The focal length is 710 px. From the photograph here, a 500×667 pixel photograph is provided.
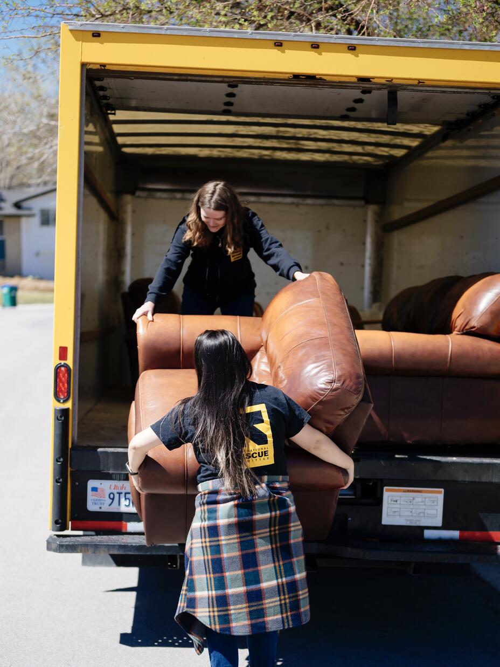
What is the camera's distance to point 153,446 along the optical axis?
252 centimetres

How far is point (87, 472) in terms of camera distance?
320 cm

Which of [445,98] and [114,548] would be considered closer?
[114,548]

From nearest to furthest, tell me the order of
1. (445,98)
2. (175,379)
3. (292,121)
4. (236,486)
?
1. (236,486)
2. (175,379)
3. (445,98)
4. (292,121)

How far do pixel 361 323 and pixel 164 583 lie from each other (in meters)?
3.54

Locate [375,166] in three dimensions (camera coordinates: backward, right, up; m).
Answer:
(-7.31, 1.29, 1.70)

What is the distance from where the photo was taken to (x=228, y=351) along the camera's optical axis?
7.96 ft

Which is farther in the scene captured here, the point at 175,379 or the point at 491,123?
the point at 491,123

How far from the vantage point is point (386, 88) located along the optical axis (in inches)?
136

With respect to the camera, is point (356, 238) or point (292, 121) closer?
point (292, 121)

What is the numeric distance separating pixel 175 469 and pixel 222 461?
35 cm

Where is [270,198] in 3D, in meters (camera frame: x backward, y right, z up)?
(-7.46, 0.22, 1.41)

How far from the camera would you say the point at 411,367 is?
3.31 meters

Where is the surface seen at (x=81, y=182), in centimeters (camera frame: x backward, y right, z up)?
(-329, -78, 69)

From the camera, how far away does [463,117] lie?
495 cm

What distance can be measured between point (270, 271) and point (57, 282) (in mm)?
4664

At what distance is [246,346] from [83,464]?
0.93 metres

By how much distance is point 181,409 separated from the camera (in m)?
2.46

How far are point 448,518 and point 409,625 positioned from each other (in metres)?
0.80

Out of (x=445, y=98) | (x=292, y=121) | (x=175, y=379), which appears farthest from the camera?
(x=292, y=121)

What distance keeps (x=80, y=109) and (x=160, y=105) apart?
5.93 feet

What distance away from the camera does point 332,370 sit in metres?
2.60

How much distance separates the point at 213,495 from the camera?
239cm
